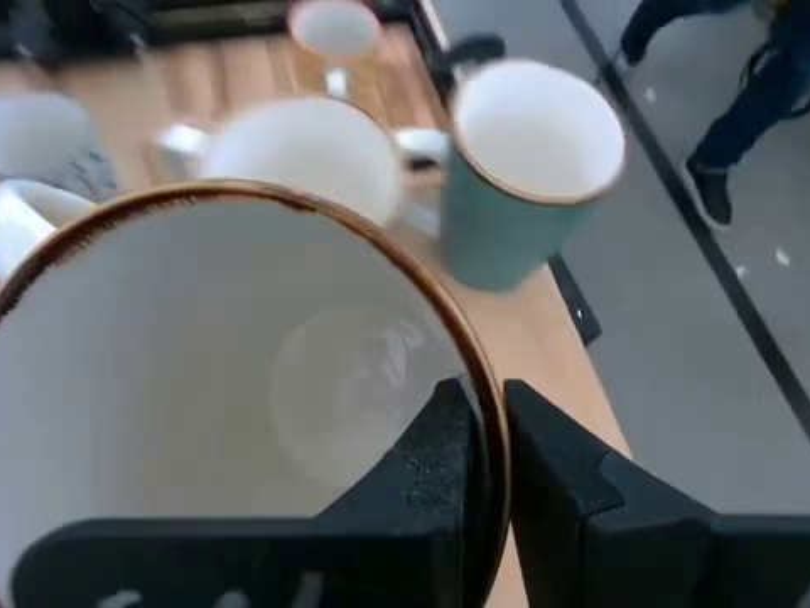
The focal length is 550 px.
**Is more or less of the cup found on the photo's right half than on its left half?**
Less.

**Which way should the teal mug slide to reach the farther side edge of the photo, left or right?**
Left.

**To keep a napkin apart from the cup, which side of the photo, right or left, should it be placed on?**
Right.

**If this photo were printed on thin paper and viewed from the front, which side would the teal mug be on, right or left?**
Right.

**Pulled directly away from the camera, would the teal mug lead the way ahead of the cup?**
No.

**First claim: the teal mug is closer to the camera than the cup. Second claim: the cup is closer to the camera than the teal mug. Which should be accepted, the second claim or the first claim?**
The first claim.

